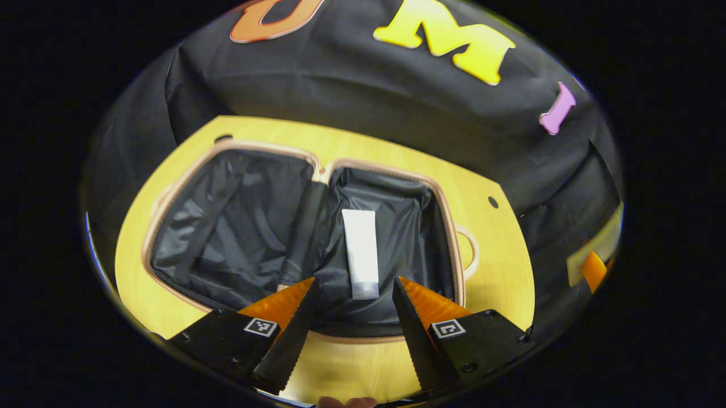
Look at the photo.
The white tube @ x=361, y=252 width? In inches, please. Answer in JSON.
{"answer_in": 1.7}

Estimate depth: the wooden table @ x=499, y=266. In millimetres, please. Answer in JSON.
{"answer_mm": 345}

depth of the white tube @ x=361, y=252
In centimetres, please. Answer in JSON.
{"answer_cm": 25.4}

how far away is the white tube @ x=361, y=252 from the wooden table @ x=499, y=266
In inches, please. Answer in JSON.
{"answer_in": 14.9}

